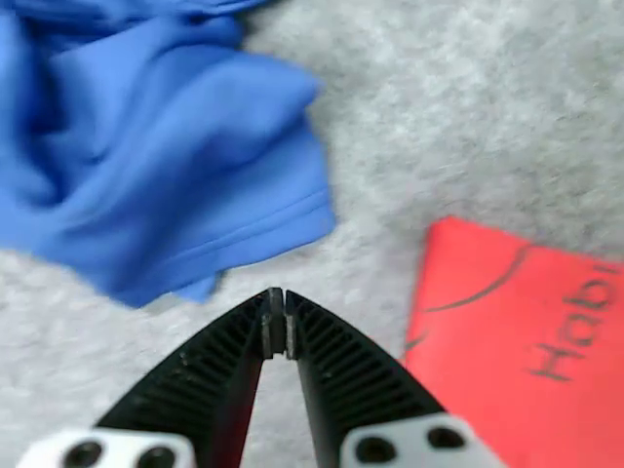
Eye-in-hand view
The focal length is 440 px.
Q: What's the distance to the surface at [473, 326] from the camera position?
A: 18.3 cm
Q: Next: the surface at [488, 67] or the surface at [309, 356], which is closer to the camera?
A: the surface at [309, 356]
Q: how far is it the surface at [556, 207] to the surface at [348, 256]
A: 8.6 cm
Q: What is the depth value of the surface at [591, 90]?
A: 17.0 cm
